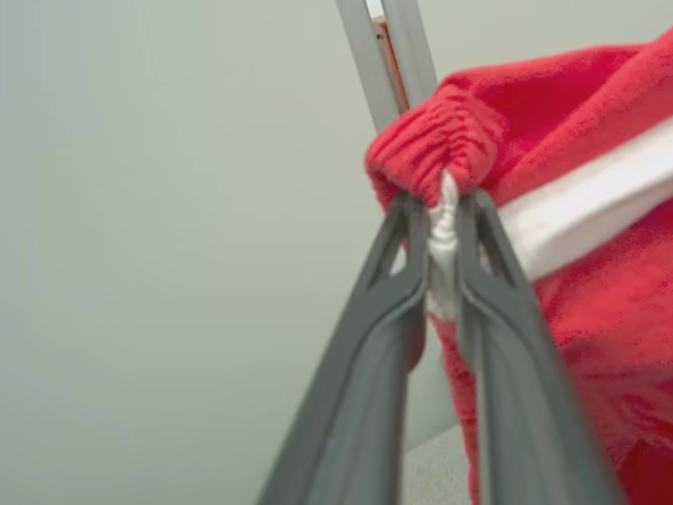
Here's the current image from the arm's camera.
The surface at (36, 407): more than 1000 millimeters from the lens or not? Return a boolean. False
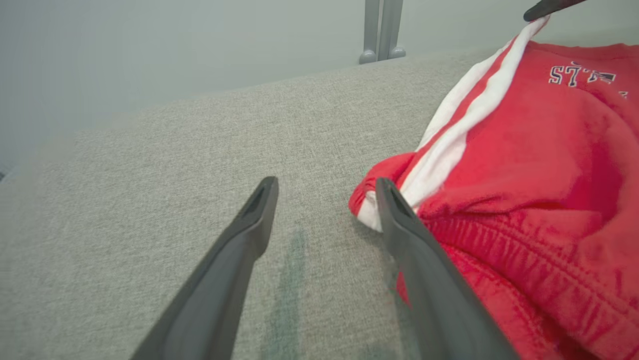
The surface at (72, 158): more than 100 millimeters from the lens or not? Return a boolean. True
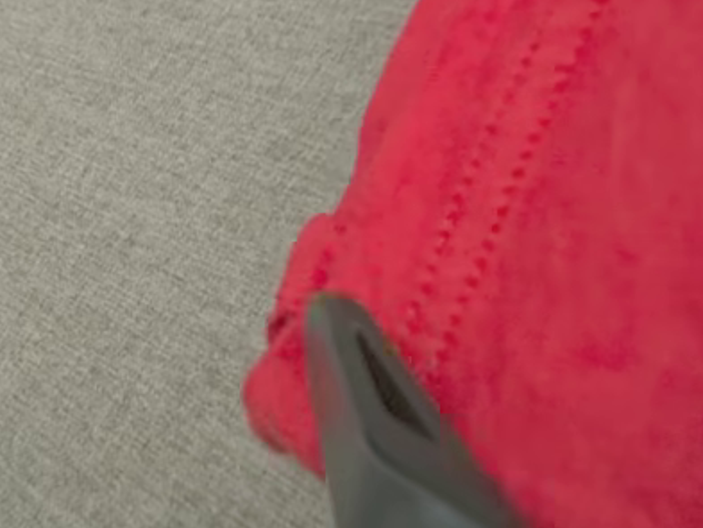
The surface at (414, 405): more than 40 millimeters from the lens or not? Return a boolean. True
